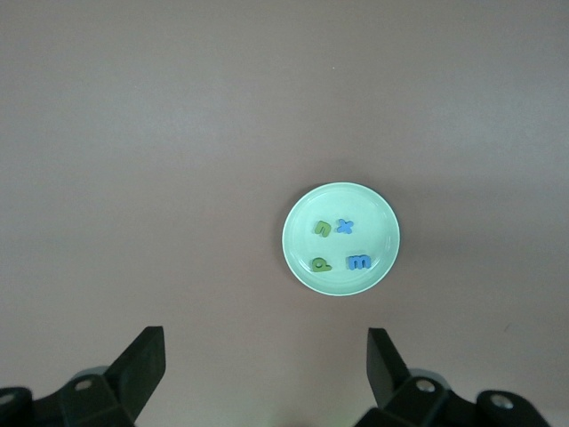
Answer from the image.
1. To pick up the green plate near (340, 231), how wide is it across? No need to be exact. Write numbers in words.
twenty centimetres
